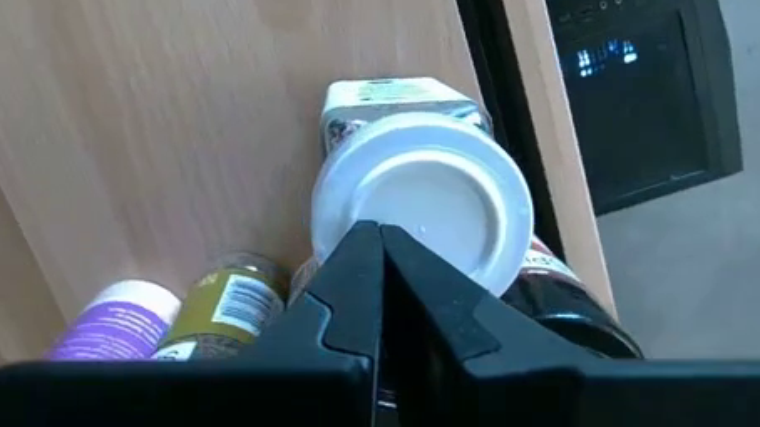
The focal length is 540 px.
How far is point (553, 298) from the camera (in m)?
0.124
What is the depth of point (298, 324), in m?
0.065
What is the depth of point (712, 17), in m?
0.514
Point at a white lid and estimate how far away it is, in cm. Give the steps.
Location: (421, 174)
Opposite edges: (320, 175), (530, 216)
Size in pixels = √((530 - 320)² + (216 - 175)²) = 214 px
Actual size ≈ 4.3 cm
Distance = focal length · actual size / size in pixels = 540 · 4.3 / 214 = 10.9 cm
